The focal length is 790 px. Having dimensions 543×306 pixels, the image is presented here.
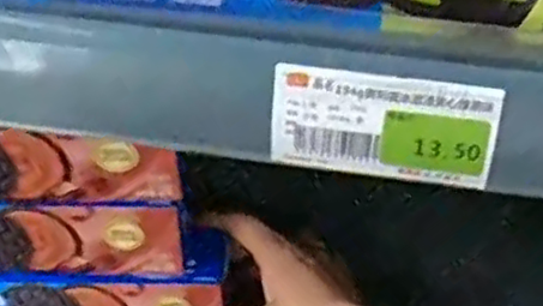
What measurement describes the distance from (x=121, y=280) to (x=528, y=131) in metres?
0.257

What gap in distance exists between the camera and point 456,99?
28.7 cm

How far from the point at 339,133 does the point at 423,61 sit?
0.134ft

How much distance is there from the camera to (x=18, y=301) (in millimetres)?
464

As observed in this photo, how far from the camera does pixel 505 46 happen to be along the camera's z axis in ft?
0.943

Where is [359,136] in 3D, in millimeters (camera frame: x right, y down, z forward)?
(33, -6, 298)

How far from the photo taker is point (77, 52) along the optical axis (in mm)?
315

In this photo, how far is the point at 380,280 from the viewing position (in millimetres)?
576

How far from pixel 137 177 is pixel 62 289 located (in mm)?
94

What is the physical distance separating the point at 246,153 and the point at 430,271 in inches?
11.27

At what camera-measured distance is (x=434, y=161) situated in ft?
0.975

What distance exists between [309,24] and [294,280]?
17.8 cm

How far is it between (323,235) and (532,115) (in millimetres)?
307

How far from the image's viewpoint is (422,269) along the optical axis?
56.2 centimetres

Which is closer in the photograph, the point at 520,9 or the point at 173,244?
the point at 520,9

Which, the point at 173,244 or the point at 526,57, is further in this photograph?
the point at 173,244

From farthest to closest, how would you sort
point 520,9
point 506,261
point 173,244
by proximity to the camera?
point 506,261 → point 173,244 → point 520,9

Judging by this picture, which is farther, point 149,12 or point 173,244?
point 173,244

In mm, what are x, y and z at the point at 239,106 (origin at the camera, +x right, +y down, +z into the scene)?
(-12, -18, 311)

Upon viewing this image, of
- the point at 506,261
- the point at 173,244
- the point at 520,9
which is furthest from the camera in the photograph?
the point at 506,261

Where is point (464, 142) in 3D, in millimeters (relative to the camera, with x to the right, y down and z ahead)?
(71, -4, 291)

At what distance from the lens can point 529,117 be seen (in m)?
0.290

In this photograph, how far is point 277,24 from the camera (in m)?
0.297
